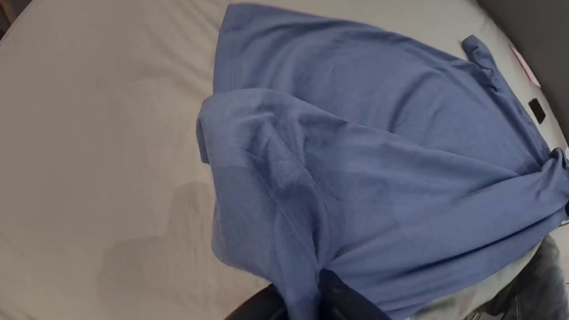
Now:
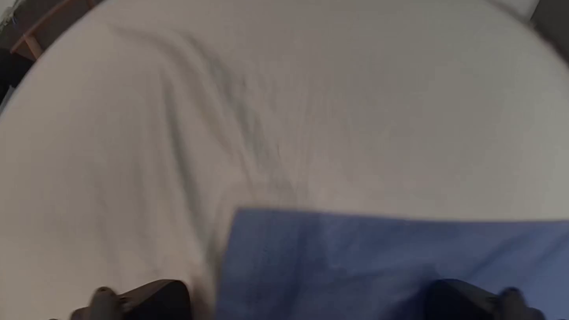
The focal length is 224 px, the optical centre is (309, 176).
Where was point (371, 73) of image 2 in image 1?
out of view
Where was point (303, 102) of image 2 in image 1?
[254, 0]
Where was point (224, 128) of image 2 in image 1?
[226, 5]
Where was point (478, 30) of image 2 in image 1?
out of view
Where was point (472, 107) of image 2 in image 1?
[326, 4]
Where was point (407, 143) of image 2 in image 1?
[292, 9]
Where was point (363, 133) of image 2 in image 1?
[275, 6]
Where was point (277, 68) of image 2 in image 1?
out of view
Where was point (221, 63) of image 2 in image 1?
out of view
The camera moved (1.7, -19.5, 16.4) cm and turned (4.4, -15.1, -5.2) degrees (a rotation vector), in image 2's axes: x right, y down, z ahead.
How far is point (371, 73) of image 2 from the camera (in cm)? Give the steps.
Match in image 1: out of view, so can't triangulate
Depth by eye ≈ 12.3 cm
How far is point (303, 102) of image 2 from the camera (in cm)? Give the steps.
Match in image 1: (254, 0)
Lens distortion: too large to triangulate
Depth by eye ≈ 11.1 cm
